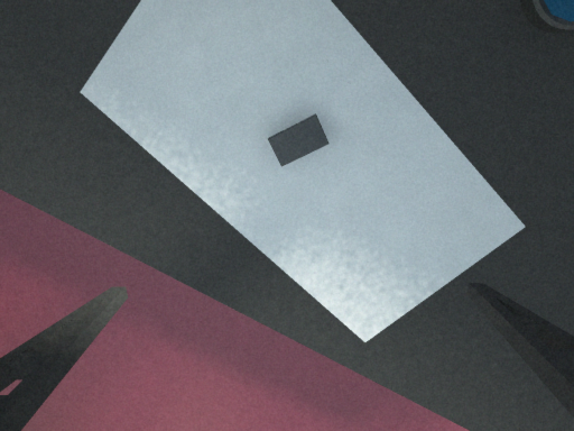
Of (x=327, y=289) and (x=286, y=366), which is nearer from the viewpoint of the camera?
(x=327, y=289)

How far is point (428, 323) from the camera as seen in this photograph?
453mm

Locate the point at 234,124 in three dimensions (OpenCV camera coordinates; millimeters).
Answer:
(-60, -105, 373)

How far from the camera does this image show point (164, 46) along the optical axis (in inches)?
13.73

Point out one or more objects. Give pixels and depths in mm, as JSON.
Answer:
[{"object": "block", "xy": [298, 140], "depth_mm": 356}]

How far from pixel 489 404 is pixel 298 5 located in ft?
2.001

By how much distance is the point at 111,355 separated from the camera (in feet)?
4.827

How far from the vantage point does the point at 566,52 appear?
13.02 inches

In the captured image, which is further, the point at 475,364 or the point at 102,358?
the point at 102,358

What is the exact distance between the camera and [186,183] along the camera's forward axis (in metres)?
0.401

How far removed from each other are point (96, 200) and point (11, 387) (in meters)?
1.817

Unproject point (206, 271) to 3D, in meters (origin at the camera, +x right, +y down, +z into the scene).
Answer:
(-0.110, 0.076, 0.443)

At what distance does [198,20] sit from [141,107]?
114mm

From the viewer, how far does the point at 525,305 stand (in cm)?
43.4

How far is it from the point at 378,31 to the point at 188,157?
250 mm

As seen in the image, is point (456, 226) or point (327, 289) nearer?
point (456, 226)

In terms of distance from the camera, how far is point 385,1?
1.064 feet

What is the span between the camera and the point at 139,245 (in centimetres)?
43.5
